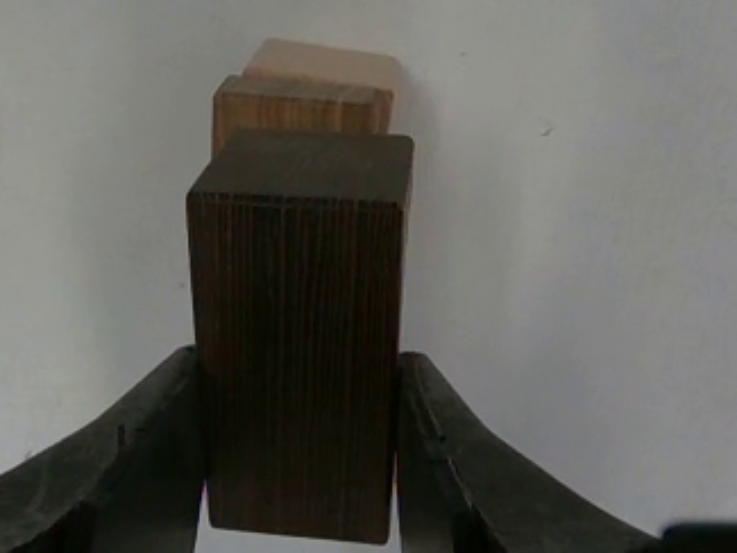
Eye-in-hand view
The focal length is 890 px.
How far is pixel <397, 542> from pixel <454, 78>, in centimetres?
about 13.4 cm
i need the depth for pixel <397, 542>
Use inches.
about 10.1 in
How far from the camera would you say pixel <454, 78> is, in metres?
about 0.198 m
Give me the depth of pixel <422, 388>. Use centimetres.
about 12.3 cm
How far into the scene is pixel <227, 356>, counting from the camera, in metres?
about 0.133 m
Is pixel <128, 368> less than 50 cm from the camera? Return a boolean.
true
